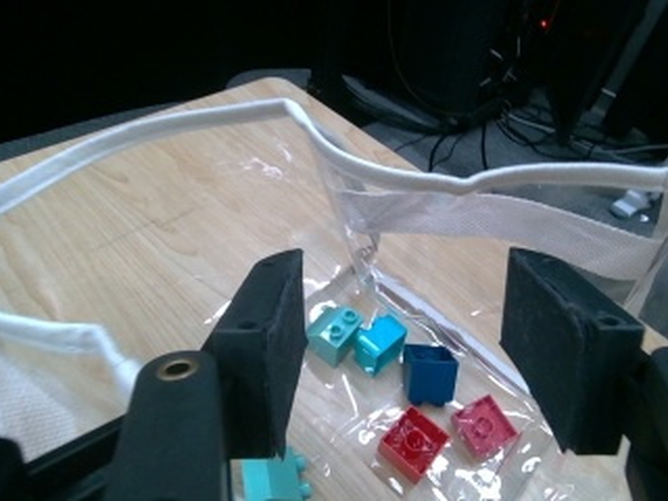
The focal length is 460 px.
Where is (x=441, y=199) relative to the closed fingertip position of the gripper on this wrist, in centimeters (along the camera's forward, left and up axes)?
(11.7, -3.8, 3.3)

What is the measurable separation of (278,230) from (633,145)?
5.918 ft

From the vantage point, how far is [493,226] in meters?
0.235

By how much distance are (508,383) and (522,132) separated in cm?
160.2

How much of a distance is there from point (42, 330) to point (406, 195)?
0.518 feet

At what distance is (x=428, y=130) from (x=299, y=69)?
52.0cm

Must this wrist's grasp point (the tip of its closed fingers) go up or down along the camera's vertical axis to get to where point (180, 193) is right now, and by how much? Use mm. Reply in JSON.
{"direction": "up", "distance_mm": 60}

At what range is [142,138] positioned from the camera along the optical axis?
9.09 inches

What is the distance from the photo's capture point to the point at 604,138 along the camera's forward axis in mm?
1709

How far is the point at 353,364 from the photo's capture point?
32.5 cm

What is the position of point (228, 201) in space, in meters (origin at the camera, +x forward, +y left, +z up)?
(0.427, 0.096, 0.045)

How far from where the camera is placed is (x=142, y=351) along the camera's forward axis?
0.323 metres

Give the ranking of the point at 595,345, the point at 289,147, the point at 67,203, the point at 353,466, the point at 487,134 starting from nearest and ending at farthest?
1. the point at 595,345
2. the point at 353,466
3. the point at 67,203
4. the point at 289,147
5. the point at 487,134

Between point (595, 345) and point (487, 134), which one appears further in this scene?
point (487, 134)

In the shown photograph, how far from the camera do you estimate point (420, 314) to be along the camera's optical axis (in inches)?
13.92

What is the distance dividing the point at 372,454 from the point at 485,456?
72mm

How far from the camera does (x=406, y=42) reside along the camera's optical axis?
1.488 meters

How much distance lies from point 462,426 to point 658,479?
0.808 ft

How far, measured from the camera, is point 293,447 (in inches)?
11.20

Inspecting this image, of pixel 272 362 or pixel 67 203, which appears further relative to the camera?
pixel 67 203

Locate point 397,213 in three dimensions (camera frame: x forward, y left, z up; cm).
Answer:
(23.1, -3.3, 1.9)

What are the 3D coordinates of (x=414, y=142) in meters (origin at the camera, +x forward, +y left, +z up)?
(1.591, -0.287, 0.381)

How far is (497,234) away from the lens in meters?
0.237

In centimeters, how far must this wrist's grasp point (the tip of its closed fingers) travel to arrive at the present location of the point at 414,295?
25.8

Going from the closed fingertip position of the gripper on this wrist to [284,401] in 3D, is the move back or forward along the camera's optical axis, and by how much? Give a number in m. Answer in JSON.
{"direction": "back", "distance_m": 0.031}

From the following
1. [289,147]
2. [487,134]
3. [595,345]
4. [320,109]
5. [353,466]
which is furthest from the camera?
[487,134]

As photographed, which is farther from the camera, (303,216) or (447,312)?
(303,216)
